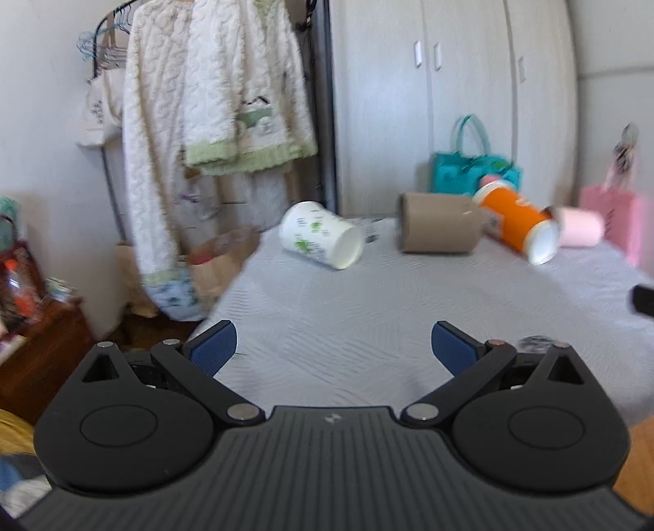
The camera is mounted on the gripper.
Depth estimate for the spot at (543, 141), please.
Estimated at 95.4 cm.

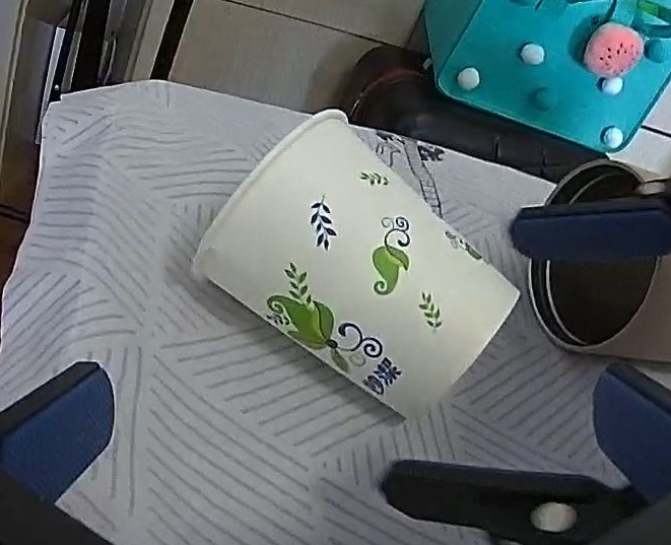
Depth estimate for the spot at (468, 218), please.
Estimated at 34.1 cm.

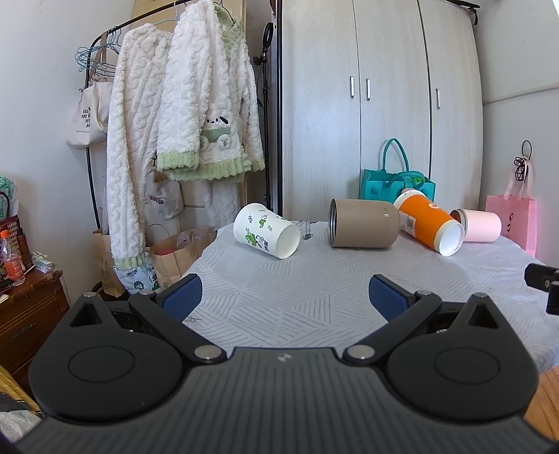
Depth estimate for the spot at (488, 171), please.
Estimated at 103.1 cm.

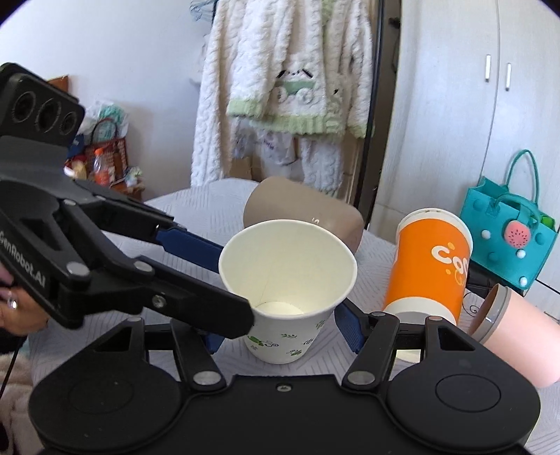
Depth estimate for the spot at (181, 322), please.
Estimated at 9.0 cm.

